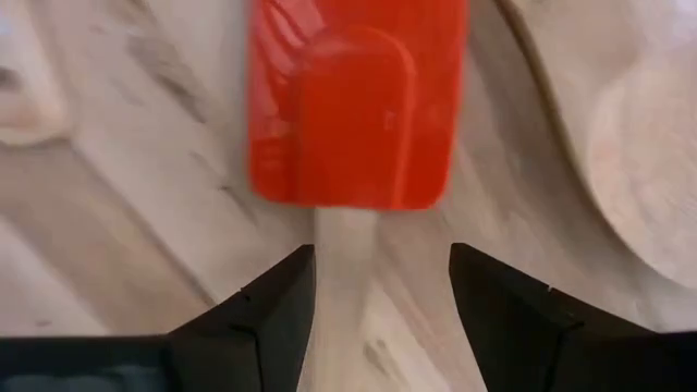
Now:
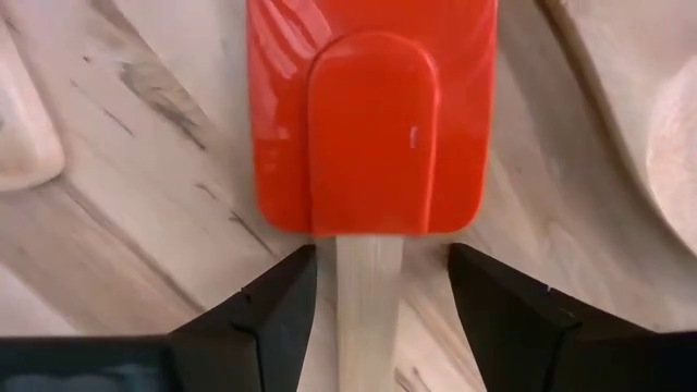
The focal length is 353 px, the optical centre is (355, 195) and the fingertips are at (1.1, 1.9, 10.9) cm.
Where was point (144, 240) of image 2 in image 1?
[139, 204]
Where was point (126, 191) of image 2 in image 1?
[126, 155]
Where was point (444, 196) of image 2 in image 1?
[414, 177]
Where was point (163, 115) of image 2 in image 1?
[167, 88]
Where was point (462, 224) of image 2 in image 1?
[428, 203]
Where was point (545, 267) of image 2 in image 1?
[503, 251]
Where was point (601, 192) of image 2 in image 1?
[552, 185]
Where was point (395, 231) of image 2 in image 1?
[368, 205]
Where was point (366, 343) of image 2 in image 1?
[338, 312]
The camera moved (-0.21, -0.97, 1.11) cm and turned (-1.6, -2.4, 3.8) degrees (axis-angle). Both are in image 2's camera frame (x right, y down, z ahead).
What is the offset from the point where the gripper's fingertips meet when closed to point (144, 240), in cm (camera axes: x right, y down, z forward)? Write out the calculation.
In image 1: (139, 204)
Lens distortion: small
Corrected for the turn = (139, 204) rotated by (1.6, 2.4, -3.8) degrees = (160, 208)
Parallax in y = 208 - 240 = -32 px
Pixels from centre = 208 - 195 = 13 px
Depth = (focal length * move down - pixels from centre * move ahead) / parallax = (353 * (-0.97) - 13 * 1.11) / (-32) = (-342.41 - 14.43) / (-32) = -356.84 / (-32) = 11.2 cm
Right of the camera = (x - centre x) * depth / focal length = (144 - 355) * 11.2 / 353 = -6.7 cm
Down from the camera = (y - centre y) * depth / focal length = (240 - 195) * 11.2 / 353 = 1.4 cm
From the fingertips = (right, down, depth) - fingertips = (-6.7, 1.4, 11.2) - (1.1, 1.9, 10.9) = (-7.8, -0.5, 0.3) cm
Would closing now pinch that exact spot? no
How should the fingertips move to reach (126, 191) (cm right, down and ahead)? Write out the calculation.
In image 1: (126, 155)
Lens distortion: small
Corrected for the turn = (126, 155) rotated by (1.6, 2.4, -3.8) degrees = (143, 161)
Parallax in y = 161 - 191 = -30 px
Pixels from centre = 161 - 195 = -34 px
Depth = (focal length * move down - pixels from centre * move ahead) / parallax = (353 * (-0.97) - (-34) * 1.11) / (-30) = (-342.41 - (-37.74)) / (-30) = -304.67 / (-30) = 10.2 cm
Right of the camera = (x - centre x) * depth / focal length = (126 - 355) * 10.2 / 353 = -6.6 cm
Down from the camera = (y - centre y) * depth / focal length = (191 - 195) * 10.2 / 353 = -0.1 cm
From the fingertips = (right, down, depth) - fingertips = (-6.6, -0.1, 10.2) - (1.1, 1.9, 10.9) = (-7.7, -2.0, -0.7) cm
Would closing now pinch that exact spot? no
